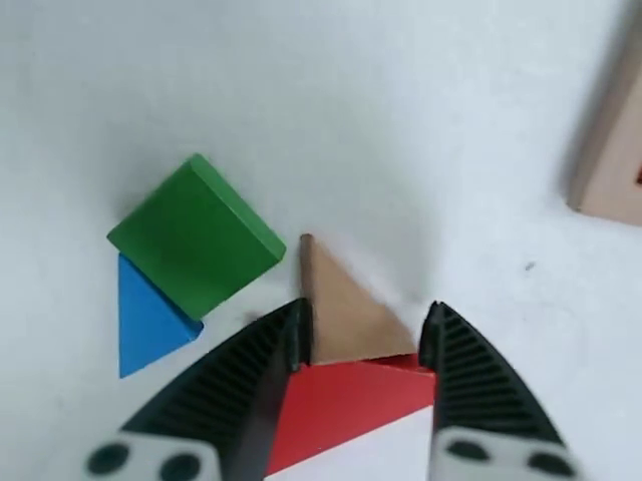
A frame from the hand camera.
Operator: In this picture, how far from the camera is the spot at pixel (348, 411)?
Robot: ~0.153 metres
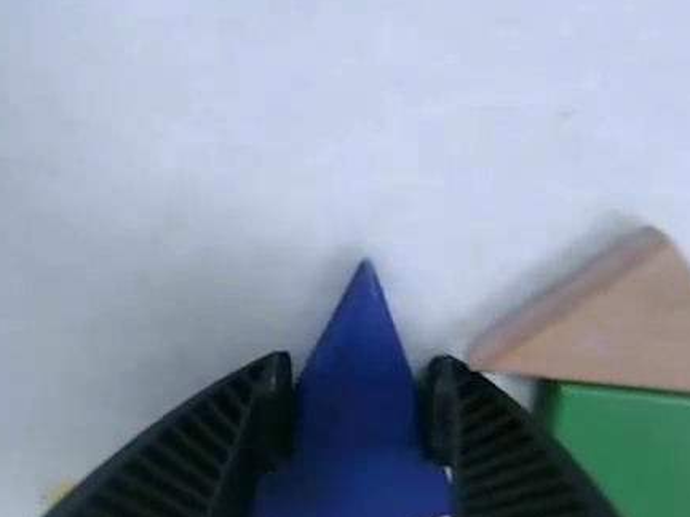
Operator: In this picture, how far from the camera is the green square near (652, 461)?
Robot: ~0.111 metres
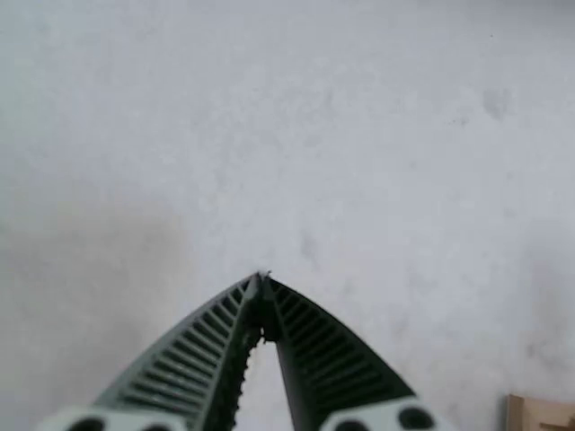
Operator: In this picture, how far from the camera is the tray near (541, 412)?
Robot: ~0.177 metres
